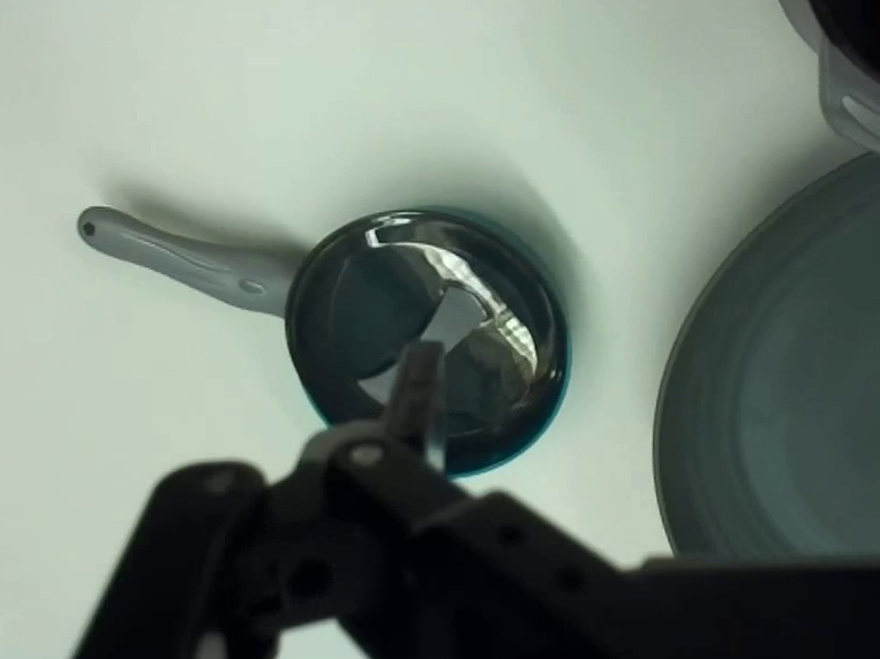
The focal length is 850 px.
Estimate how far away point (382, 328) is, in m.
0.351
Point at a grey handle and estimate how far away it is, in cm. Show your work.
Pixel: (238, 274)
Endpoints: (79, 229), (288, 291)
Span in pixels = sqrt((288 - 79)^2 + (291 - 229)^2) = 218 px
Actual span: about 9.0 cm
Depth = focal length * actual span / span in pixels = 850 * 9.0 / 218 = 35.1 cm
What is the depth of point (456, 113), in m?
0.340
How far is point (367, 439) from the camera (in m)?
0.119
